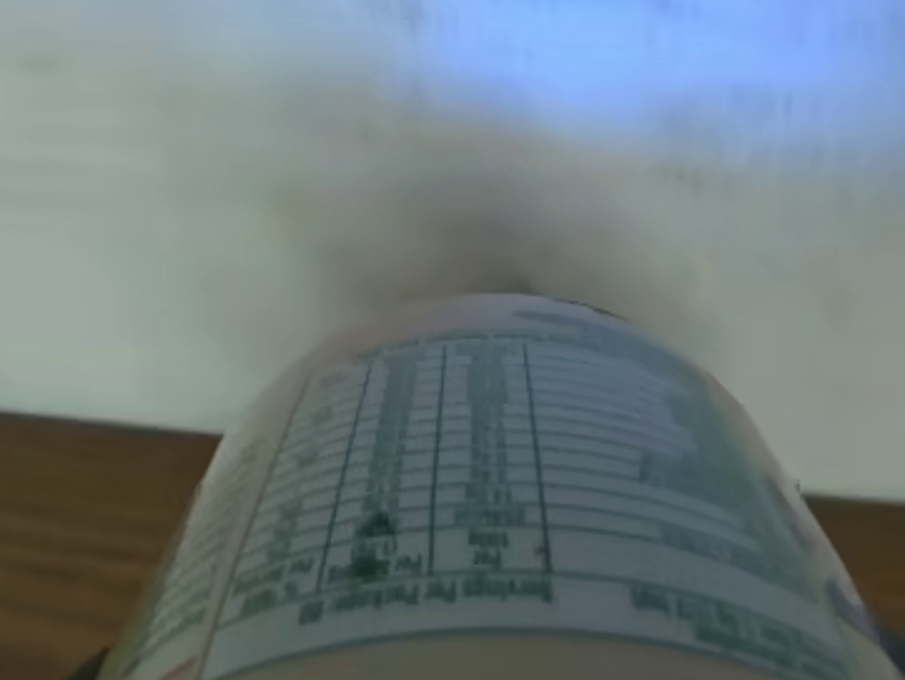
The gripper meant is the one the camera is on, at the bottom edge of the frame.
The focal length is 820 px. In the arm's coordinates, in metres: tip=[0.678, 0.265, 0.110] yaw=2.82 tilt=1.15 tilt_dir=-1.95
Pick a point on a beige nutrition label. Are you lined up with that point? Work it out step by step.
Beige nutrition label: at (515, 490)
Where the gripper would land if lowered vertically: (469, 669)
Error right in the image ≈ -0.001 m
Error up in the image ≈ 0.001 m
Image right, in the arm's axes = (cos(yaw), sin(yaw)) = (cos(2.82), sin(2.82)) = (-0.949, 0.316)
Image up, in the arm's axes = (-sin(yaw), cos(yaw)) = (-0.316, -0.949)
Move = error right × image right + error up × image up = -0.001 × (-0.949, 0.316) + 0.001 × (-0.316, -0.949) = (0.001, -0.001) m
Goal = tip + move = (0.678, 0.265) + (0.001, -0.001) = (0.679, 0.264) m
Distance to move = √(0.001² + (-0.001)²) = 0.001 m
Lined up (within 0.02 m)? 0.001 < 0.02, so yes
